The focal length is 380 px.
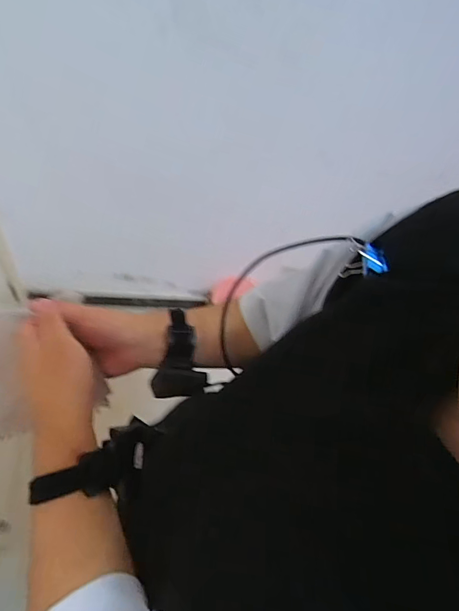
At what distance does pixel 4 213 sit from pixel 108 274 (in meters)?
0.447

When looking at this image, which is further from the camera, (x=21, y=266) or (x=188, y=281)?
(x=188, y=281)

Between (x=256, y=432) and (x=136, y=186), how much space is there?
904 millimetres

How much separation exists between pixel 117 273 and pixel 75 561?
1358 millimetres

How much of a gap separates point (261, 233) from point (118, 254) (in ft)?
1.826

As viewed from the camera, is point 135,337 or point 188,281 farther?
point 188,281

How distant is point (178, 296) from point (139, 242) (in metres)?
0.375

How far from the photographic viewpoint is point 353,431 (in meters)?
0.553

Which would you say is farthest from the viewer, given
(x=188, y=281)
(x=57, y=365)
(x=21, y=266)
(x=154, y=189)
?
(x=188, y=281)

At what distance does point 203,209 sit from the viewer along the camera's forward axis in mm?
1339

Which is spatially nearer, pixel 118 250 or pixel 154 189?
pixel 154 189

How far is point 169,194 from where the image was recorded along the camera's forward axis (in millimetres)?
1248

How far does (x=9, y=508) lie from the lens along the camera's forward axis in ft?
3.723

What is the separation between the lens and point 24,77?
2.759ft

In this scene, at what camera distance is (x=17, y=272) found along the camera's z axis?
144.0 centimetres

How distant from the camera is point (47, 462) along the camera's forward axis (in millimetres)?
318

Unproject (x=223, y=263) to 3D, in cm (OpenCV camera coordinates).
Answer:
(-2.4, -17.5, 160.7)

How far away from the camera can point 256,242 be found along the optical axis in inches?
60.46

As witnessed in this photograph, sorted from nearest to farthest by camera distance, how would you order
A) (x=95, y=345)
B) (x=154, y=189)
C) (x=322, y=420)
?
(x=95, y=345)
(x=322, y=420)
(x=154, y=189)

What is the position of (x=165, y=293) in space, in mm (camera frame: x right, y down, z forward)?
(-288, -52, 1718)

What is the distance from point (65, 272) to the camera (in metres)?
1.503

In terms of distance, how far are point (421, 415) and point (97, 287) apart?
4.521 ft

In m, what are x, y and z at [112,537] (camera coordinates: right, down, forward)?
(-0.099, 0.196, 0.323)
